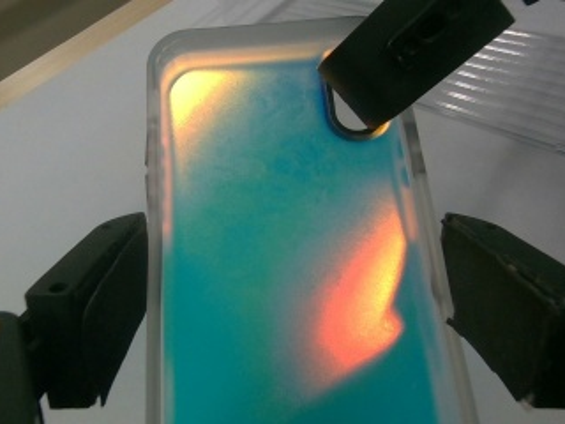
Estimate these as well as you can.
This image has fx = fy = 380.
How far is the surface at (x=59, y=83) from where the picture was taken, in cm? 31.0 cm from the camera.
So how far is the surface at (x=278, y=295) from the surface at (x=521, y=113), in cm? Close to 19.7 cm.
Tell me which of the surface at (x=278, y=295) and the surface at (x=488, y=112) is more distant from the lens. That would be the surface at (x=488, y=112).
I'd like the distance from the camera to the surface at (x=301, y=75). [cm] I'd say 10.0 cm.
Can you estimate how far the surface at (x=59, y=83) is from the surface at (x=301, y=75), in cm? Around 29.5 cm, point to point.
